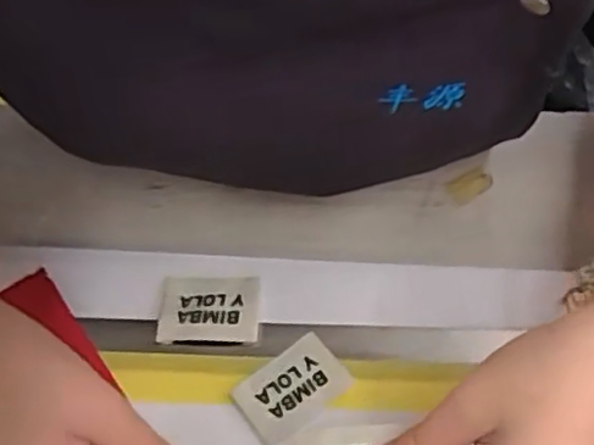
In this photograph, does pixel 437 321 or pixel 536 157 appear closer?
pixel 437 321

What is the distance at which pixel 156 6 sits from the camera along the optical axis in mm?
295

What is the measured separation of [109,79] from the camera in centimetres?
34.0

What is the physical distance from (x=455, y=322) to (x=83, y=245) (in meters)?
0.207

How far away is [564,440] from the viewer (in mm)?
242

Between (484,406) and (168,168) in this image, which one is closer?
(484,406)

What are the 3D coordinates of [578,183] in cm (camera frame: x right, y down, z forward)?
(16.2, -2.3, 41.3)

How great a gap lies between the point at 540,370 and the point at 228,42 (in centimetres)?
17.8

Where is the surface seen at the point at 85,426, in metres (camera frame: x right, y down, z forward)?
(-0.079, 0.078, 0.292)

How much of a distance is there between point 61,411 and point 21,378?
0.020m

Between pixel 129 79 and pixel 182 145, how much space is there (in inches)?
2.32

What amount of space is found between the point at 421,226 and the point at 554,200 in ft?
0.259

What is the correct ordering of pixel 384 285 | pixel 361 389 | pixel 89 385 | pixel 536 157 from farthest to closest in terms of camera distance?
pixel 536 157
pixel 384 285
pixel 361 389
pixel 89 385

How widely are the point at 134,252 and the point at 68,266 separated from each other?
3.4 cm

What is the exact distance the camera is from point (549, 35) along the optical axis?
28.6 cm

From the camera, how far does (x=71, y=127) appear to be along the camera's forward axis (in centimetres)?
38.0

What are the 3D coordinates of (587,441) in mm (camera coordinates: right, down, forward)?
(101, 76, 243)

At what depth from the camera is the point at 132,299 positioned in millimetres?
396

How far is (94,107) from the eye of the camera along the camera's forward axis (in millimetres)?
359

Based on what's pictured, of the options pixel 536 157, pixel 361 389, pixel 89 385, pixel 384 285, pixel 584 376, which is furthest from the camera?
pixel 536 157

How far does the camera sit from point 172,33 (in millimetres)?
310

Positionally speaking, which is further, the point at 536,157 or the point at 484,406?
the point at 536,157

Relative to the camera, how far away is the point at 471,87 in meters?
0.324
